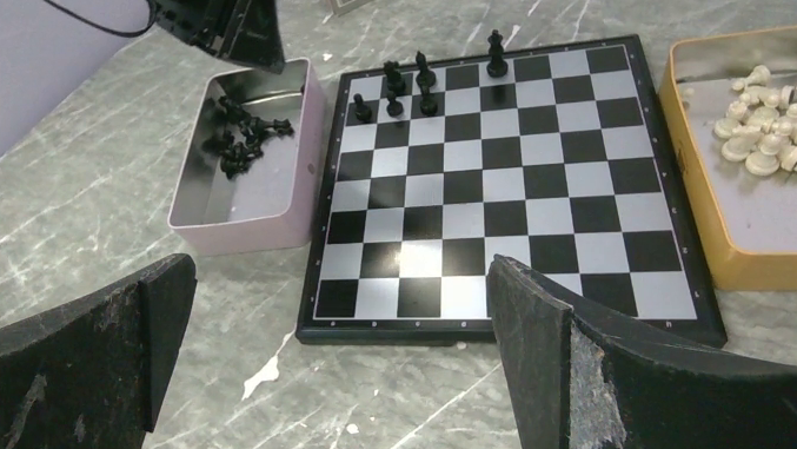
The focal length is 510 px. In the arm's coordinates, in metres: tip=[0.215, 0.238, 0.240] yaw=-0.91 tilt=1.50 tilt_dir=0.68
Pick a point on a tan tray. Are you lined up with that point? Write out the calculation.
Tan tray: pixel (770, 219)
Going straight down, the gripper lands at: (444, 438)
Offset right in the picture ≈ 0.238 m
Offset up in the picture ≈ 0.127 m
Picture right, in the arm's axes = (cos(yaw), sin(yaw)) = (cos(-0.91), sin(-0.91)) = (0.614, -0.790)
Picture up, in the arm's axes = (-sin(yaw), cos(yaw)) = (0.790, 0.614)
Move = offset right × picture right + offset up × picture up = 0.238 × (0.614, -0.790) + 0.127 × (0.790, 0.614) = (0.246, -0.110) m
Goal = tip + move = (0.215, 0.238) + (0.246, -0.110) = (0.461, 0.128) m
Length of the move = √(0.246² + (-0.110)²) = 0.269 m
Lined up (within 0.02 m)? 0.269 ≥ 0.02, so no
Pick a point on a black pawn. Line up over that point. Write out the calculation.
Black pawn: pixel (497, 68)
Going straight down, the gripper lands at: (444, 438)
Offset right in the picture ≈ 0.081 m
Offset up in the picture ≈ 0.304 m
Picture right, in the arm's axes = (cos(yaw), sin(yaw)) = (cos(-0.91), sin(-0.91)) = (0.614, -0.790)
Picture up, in the arm's axes = (-sin(yaw), cos(yaw)) = (0.790, 0.614)
Move = offset right × picture right + offset up × picture up = 0.081 × (0.614, -0.790) + 0.304 × (0.790, 0.614) = (0.290, 0.123) m
Goal = tip + move = (0.215, 0.238) + (0.290, 0.123) = (0.505, 0.361) m
Length of the move = √(0.290² + 0.123²) = 0.315 m
Lined up already (within 0.02 m)? 0.315 ≥ 0.02, so no
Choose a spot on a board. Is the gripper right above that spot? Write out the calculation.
Board: pixel (527, 177)
Going straight down, the gripper lands at: (444, 438)
Offset right in the picture ≈ 0.085 m
Offset up in the picture ≈ 0.183 m
Picture right, in the arm's axes = (cos(yaw), sin(yaw)) = (cos(-0.91), sin(-0.91)) = (0.614, -0.790)
Picture up, in the arm's axes = (-sin(yaw), cos(yaw)) = (0.790, 0.614)
Move = offset right × picture right + offset up × picture up = 0.085 × (0.614, -0.790) + 0.183 × (0.790, 0.614) = (0.197, 0.045) m
Goal = tip + move = (0.215, 0.238) + (0.197, 0.045) = (0.412, 0.283) m
Length of the move = √(0.197² + 0.045²) = 0.202 m
Lined up (within 0.02 m)? 0.202 ≥ 0.02, so no
